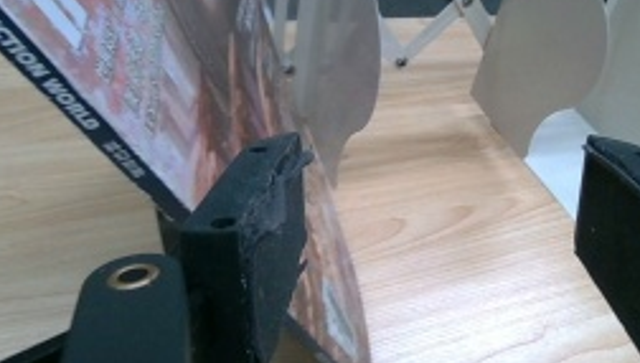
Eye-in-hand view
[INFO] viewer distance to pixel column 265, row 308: 8 centimetres.
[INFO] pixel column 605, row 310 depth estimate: 31 centimetres.
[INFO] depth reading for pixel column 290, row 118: 33 centimetres.
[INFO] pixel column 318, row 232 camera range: 28 centimetres.
